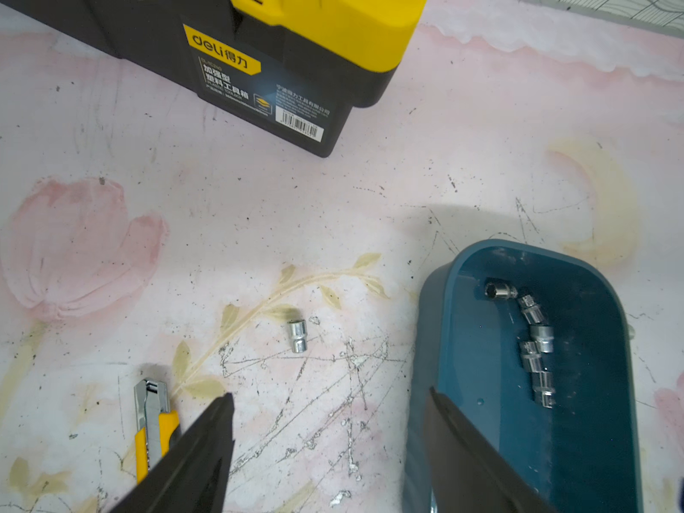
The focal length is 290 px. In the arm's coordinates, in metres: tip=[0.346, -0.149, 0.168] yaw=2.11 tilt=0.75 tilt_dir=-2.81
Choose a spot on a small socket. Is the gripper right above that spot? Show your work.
Small socket: pixel (296, 336)
Spot straight below the gripper: (295, 364)
Error right in the picture ~ -0.001 m
Error up in the picture ~ 0.022 m
Picture right, in the arm's axes = (cos(yaw), sin(yaw)) = (cos(2.11), sin(2.11)) = (-0.513, 0.858)
Picture up, in the arm's axes = (-sin(yaw), cos(yaw)) = (-0.858, -0.513)
Move = error right * picture right + error up * picture up = -0.001 * (-0.513, 0.858) + 0.022 * (-0.858, -0.513) = (-0.018, -0.012) m
New position = tip + move = (0.346, -0.149) + (-0.018, -0.012) = (0.328, -0.161) m
Length of the move = sqrt((-0.018)**2 + (-0.012)**2) = 0.022 m
Lined up (within 0.02 m)? 0.022 >= 0.02, so no
